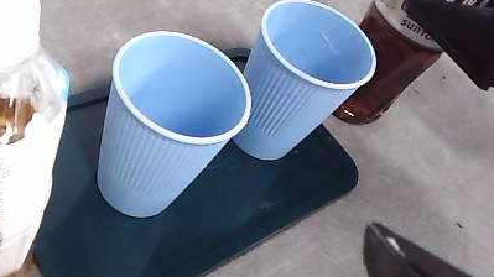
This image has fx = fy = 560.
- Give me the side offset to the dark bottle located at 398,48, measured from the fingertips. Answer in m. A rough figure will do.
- Roughly 0.17 m to the right.
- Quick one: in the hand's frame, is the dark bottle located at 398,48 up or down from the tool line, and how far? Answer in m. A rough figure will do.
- The gripper should go 0.04 m down.
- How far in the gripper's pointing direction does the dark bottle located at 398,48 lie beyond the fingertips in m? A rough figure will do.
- 0.32 m forward.
